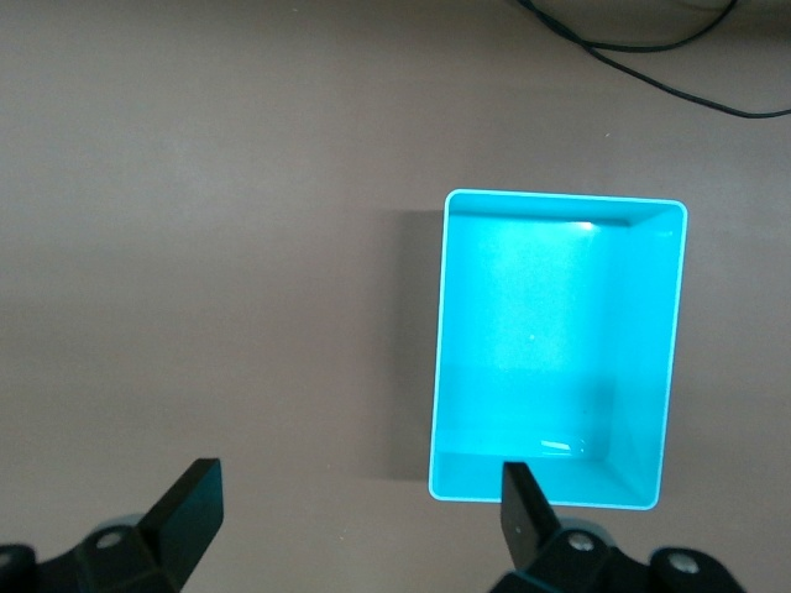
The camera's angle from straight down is 5°.
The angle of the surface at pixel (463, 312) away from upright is 90°.
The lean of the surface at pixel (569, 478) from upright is 3°.
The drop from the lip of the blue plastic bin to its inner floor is 10.6 centimeters.
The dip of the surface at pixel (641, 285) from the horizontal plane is 87°.
